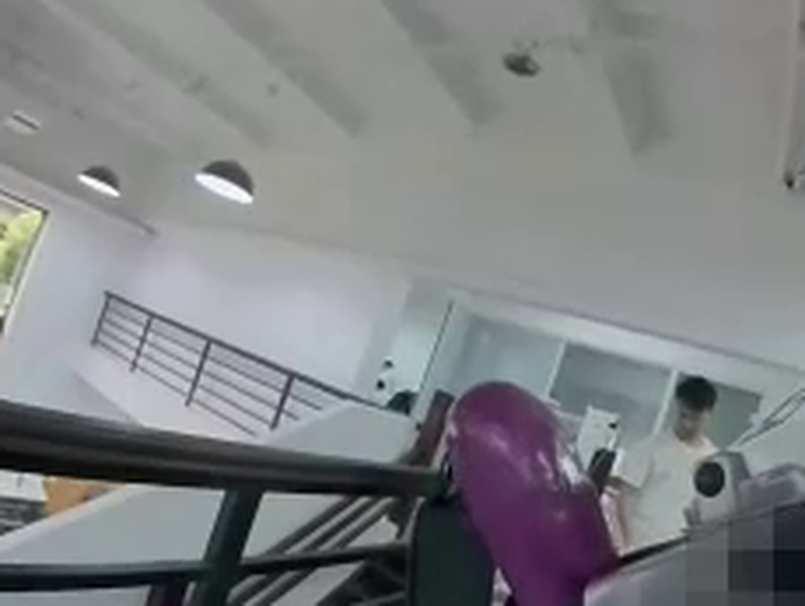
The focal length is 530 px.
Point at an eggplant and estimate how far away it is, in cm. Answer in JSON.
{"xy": [526, 495], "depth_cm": 17.3}
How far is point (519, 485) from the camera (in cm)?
17.4
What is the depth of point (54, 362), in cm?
574.3
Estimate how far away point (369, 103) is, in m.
4.548
